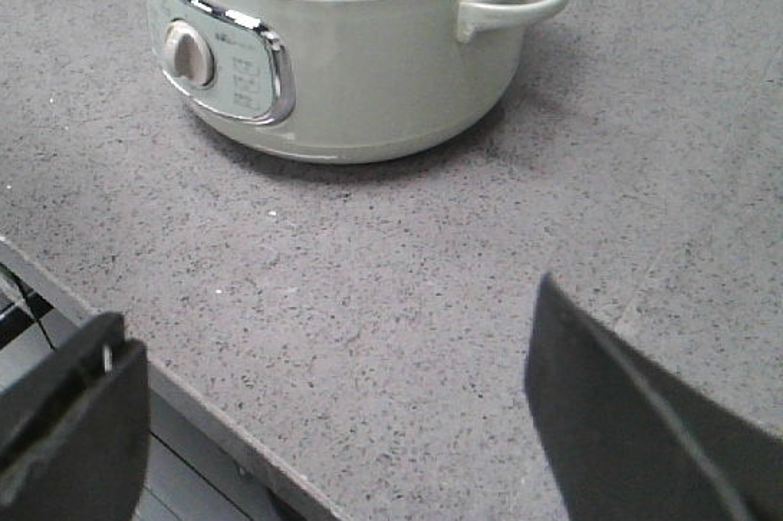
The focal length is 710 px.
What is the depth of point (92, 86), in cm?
52.2
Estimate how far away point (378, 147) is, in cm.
41.6
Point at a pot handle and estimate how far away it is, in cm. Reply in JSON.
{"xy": [474, 15], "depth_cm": 36.7}
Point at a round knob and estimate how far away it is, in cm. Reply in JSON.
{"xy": [187, 58], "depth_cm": 39.8}
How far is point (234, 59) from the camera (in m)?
0.383
